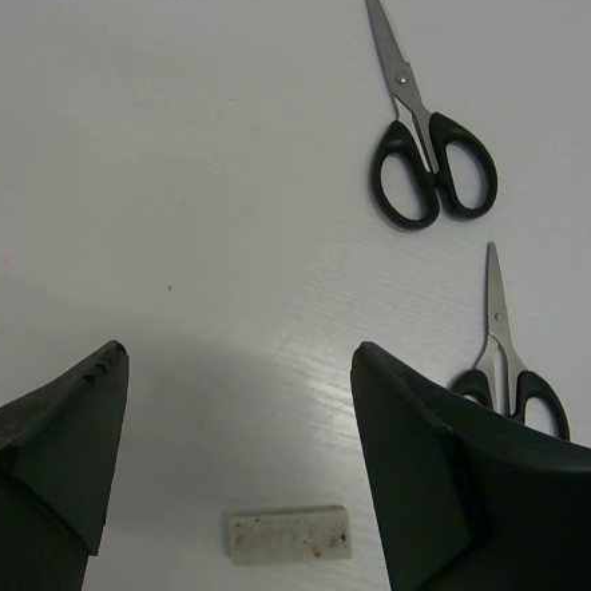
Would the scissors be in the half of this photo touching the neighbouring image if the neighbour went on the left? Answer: no
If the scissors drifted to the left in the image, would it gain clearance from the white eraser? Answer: no
